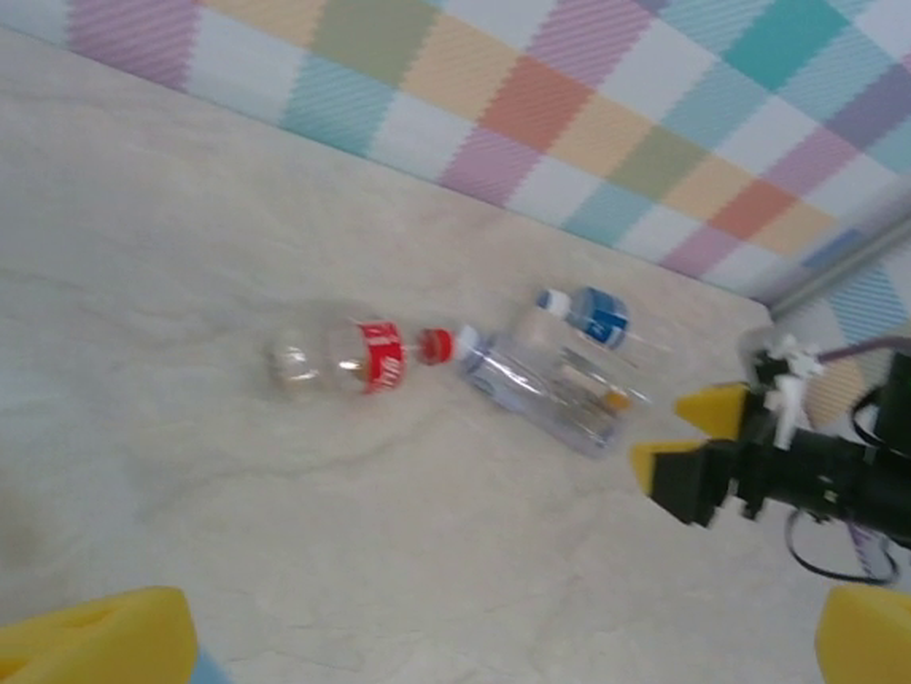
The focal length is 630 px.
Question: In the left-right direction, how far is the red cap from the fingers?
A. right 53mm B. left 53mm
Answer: B. left 53mm

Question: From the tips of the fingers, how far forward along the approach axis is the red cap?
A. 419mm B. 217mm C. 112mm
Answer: A. 419mm

